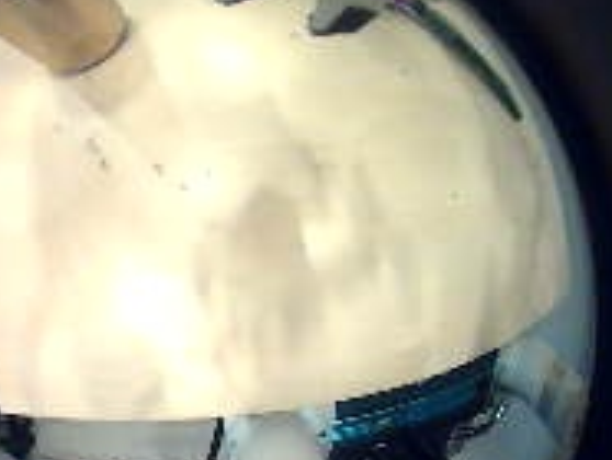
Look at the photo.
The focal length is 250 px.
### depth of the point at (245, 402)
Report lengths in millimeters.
Roughly 208mm.

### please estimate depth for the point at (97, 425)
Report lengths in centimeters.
Roughly 60.8cm.

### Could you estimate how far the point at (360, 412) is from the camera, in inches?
Roughly 12.1in.

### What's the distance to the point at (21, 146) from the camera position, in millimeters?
Roughly 148mm.

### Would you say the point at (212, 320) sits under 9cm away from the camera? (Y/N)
N.

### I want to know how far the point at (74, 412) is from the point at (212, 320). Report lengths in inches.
Roughly 8.7in.

